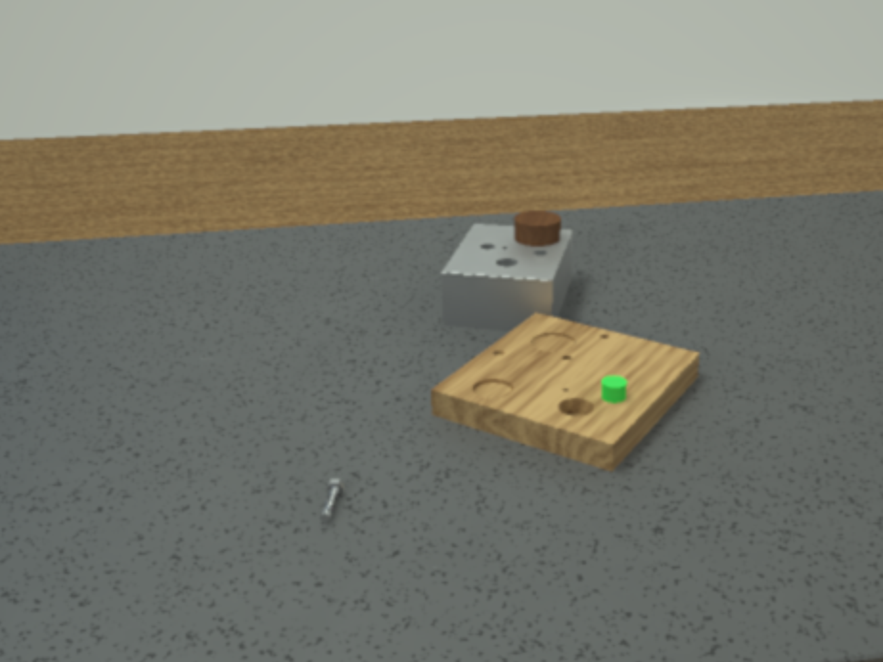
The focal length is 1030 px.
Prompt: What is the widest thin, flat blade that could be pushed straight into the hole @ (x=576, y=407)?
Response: around 1.2in

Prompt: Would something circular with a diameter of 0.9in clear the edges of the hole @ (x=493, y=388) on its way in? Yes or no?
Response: yes

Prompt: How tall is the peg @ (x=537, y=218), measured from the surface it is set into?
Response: around 1.0in

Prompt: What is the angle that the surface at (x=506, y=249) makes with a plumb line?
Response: around 88°

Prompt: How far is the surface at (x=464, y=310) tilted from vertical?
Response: around 0°

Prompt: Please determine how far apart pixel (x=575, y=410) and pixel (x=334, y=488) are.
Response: around 9.0in

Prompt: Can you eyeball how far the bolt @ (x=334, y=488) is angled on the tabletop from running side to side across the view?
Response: around 84°

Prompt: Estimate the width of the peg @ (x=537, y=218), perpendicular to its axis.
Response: around 2.1in

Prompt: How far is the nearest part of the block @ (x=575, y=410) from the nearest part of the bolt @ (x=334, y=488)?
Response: around 5.4in

